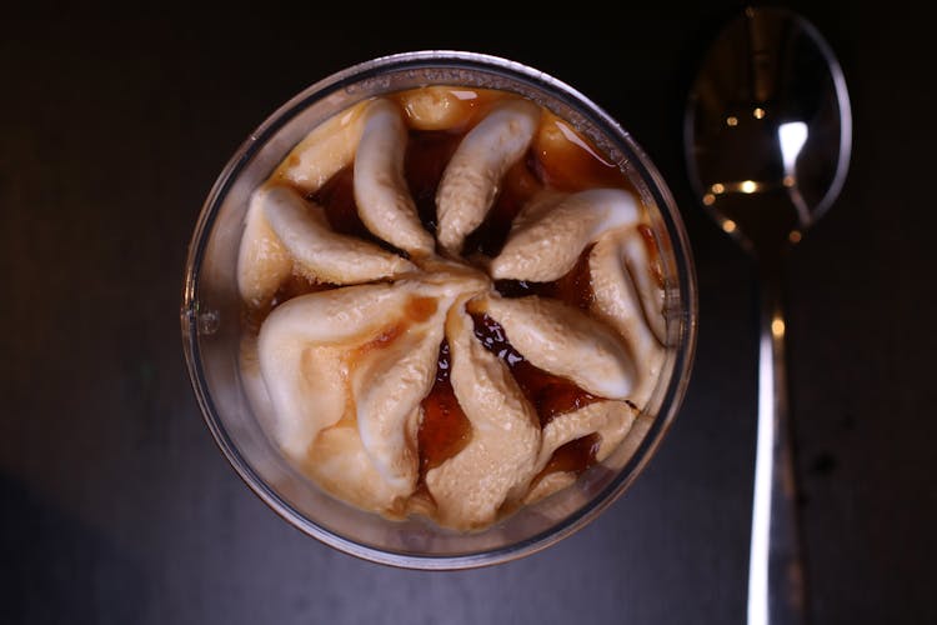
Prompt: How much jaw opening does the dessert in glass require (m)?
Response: 0.083 meters

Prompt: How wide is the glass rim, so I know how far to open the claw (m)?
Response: 0.085 meters

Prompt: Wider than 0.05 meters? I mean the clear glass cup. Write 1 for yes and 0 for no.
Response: 1

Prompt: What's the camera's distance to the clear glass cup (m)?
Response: 0.213 meters

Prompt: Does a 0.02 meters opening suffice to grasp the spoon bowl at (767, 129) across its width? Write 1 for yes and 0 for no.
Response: 0

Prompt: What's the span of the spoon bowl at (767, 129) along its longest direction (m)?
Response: 0.049 meters

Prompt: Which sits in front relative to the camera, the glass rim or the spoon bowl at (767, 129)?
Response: The glass rim

